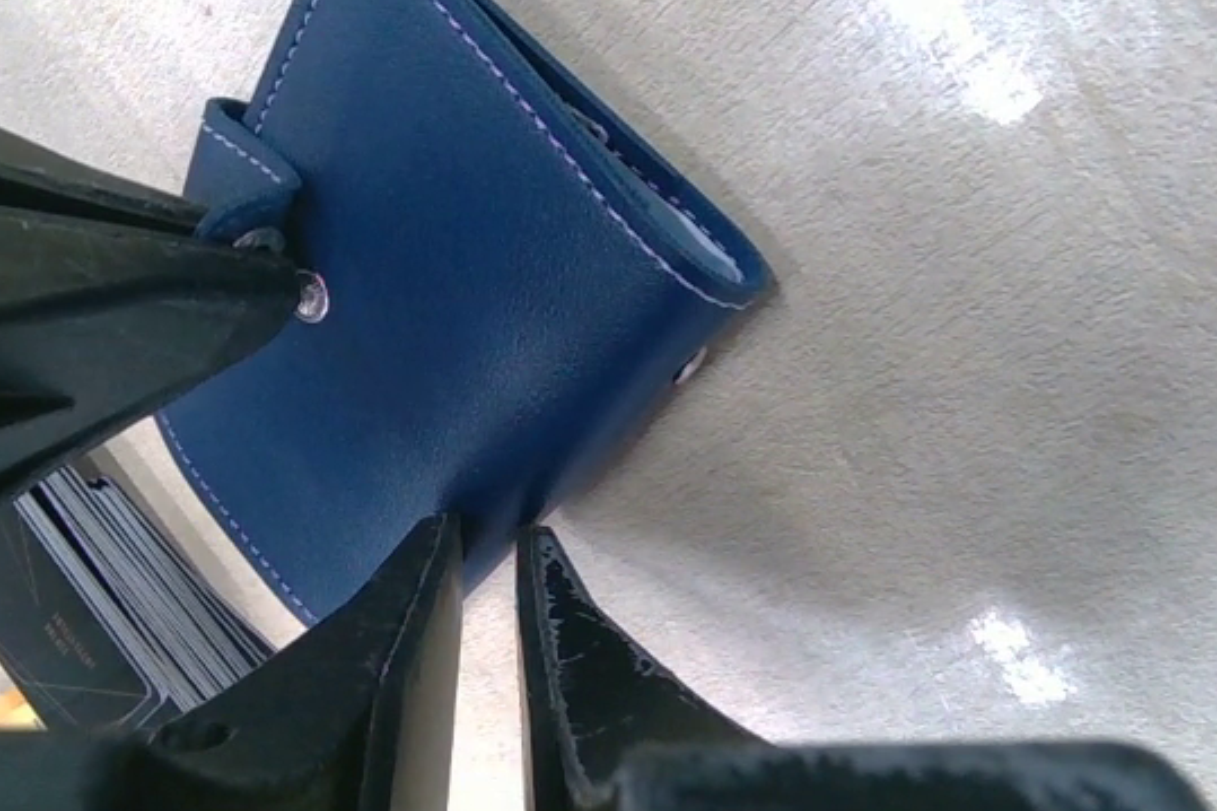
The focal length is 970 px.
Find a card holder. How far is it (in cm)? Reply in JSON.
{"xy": [533, 272], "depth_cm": 12.7}
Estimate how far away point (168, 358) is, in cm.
13.1
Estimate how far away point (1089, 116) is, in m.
0.103
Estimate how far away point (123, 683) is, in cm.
20.7
